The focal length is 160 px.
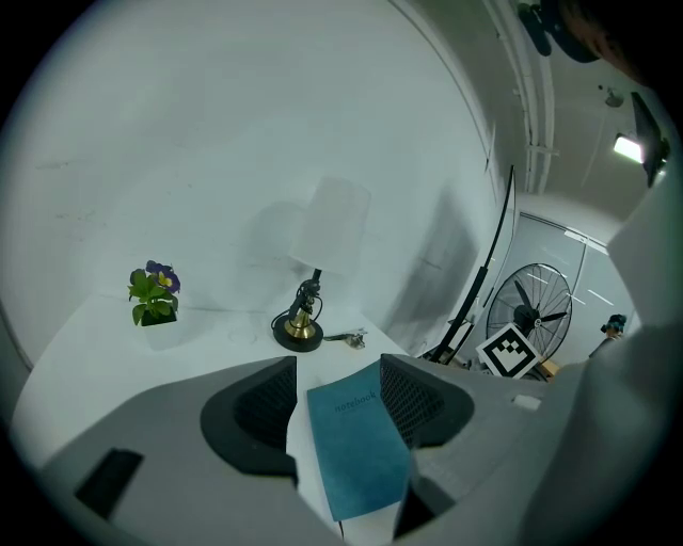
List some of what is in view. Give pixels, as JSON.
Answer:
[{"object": "teal cover", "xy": [358, 449]}]

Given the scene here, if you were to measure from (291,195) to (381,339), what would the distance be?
1.727ft

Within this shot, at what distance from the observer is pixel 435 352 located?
733mm

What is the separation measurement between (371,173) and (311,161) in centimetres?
20.2

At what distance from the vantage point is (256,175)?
0.983ft

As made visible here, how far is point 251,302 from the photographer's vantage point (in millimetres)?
404

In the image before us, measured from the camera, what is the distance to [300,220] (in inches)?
15.59

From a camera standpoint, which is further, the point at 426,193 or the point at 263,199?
the point at 426,193

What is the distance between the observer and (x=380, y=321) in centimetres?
81.7

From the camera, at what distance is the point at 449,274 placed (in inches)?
46.22

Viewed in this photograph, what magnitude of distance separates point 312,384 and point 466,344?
102.72 inches

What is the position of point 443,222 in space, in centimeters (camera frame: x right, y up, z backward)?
(58.0, 29.1, -81.5)

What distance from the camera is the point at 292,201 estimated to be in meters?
0.367

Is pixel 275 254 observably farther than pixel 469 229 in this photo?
No

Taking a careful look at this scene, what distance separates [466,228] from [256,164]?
4.683 feet

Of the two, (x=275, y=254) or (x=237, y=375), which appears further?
(x=275, y=254)

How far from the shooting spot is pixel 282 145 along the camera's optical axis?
299mm

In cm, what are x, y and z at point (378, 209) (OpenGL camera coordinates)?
(12.3, 21.8, -52.3)
